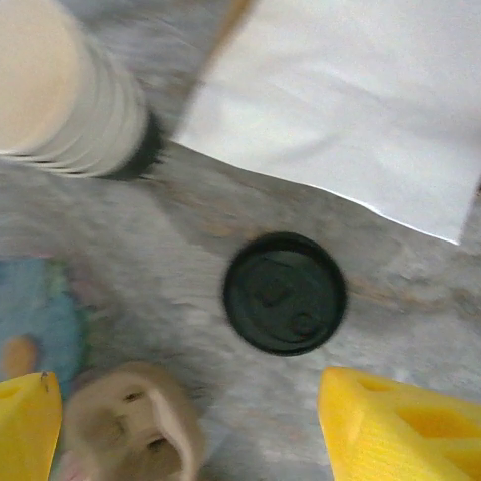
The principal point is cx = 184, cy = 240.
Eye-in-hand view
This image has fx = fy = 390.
(1) Tell me the coordinates of the black lid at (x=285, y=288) in the camera's frame of reference, where the axes are x right, y down, z forward, in centimeters.
Solution: (6.9, 3.2, 27.0)
